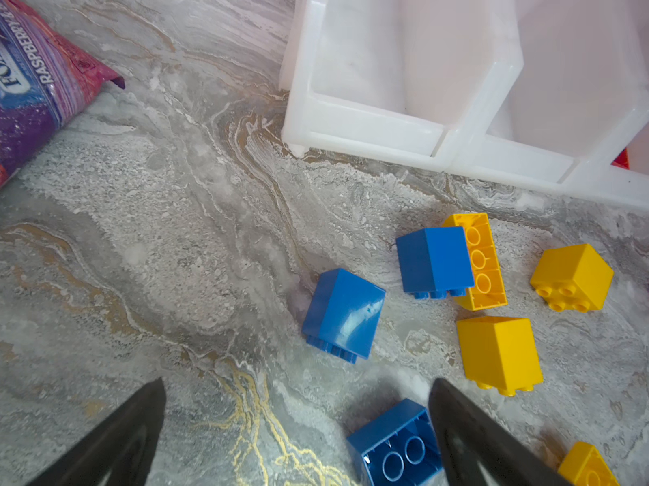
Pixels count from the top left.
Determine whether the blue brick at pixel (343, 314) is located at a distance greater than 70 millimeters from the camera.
yes

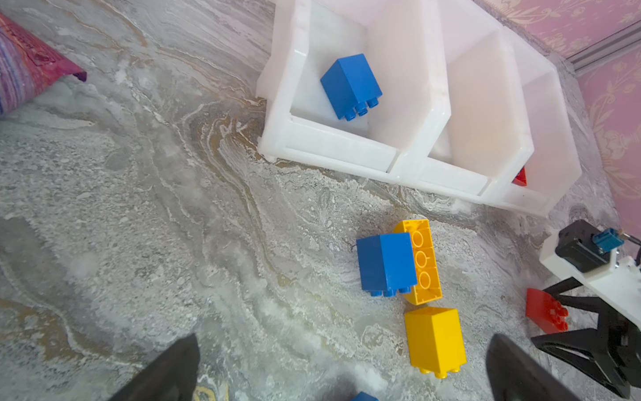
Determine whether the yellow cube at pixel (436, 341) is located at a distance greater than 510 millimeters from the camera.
no

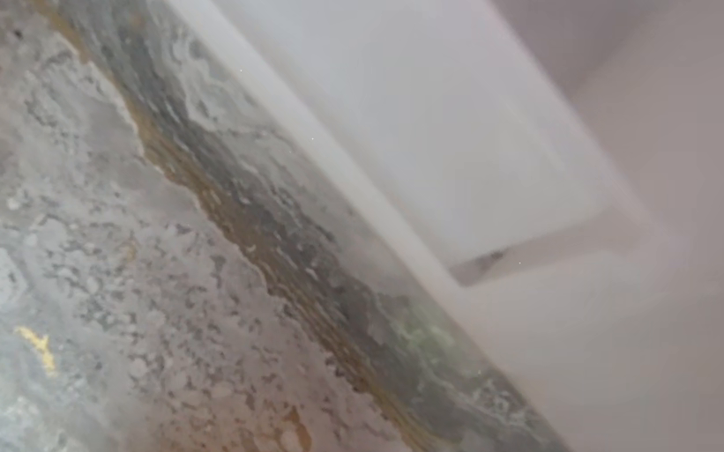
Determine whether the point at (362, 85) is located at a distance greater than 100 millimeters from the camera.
no

